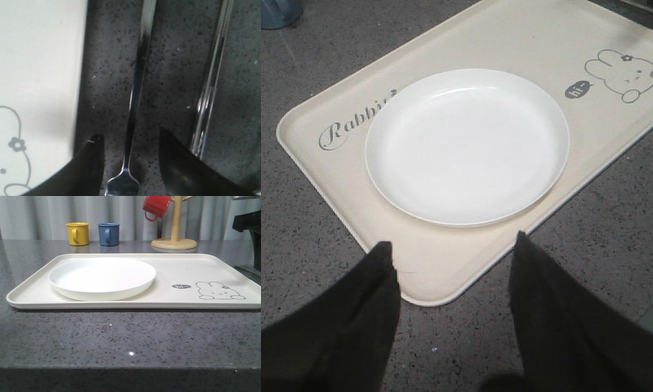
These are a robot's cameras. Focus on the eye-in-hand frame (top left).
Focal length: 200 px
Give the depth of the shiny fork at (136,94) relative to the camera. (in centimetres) 14.6 cm
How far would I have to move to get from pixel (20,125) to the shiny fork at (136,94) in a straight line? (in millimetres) 85 mm
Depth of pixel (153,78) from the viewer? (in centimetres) 14.5 cm
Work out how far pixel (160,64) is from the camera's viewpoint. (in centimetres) 14.3 cm
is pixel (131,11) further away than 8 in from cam No
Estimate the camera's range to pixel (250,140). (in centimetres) 16.0 cm
